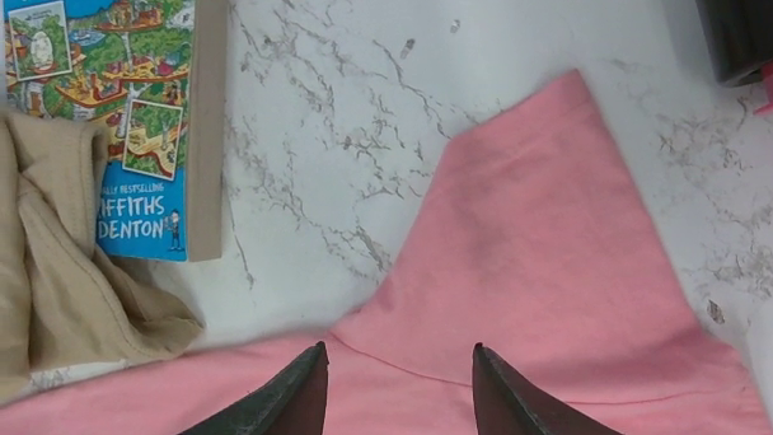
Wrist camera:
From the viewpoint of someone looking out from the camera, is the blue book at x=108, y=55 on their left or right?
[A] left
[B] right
A

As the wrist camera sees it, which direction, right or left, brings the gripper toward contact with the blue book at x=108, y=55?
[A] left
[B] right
A

